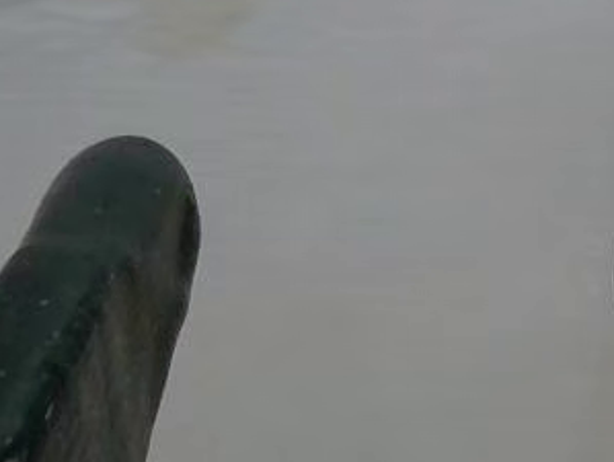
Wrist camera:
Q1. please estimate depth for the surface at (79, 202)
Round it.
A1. 9 cm.

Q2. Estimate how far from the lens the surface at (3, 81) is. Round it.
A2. 26 cm.

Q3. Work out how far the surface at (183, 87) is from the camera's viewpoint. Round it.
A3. 29 cm.

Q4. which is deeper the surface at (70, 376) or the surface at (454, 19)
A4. The surface at (454, 19).

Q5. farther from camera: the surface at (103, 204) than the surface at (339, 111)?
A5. No.

